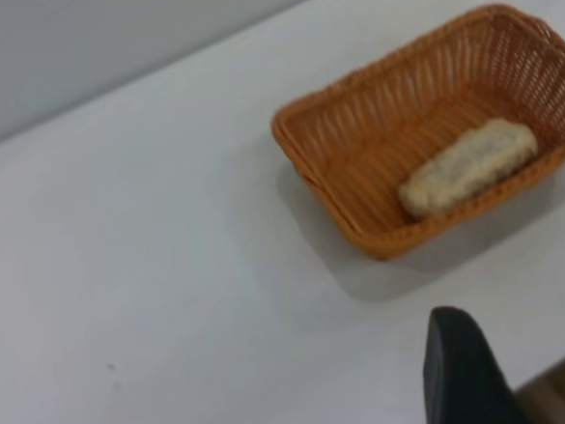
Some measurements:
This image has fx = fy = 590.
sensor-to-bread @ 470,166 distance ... 0.550m
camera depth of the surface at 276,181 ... 0.655m
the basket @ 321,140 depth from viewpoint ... 0.621m
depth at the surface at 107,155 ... 0.727m
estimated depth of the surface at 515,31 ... 0.621m
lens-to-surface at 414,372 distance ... 0.503m
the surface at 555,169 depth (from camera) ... 0.525m
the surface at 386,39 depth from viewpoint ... 0.771m
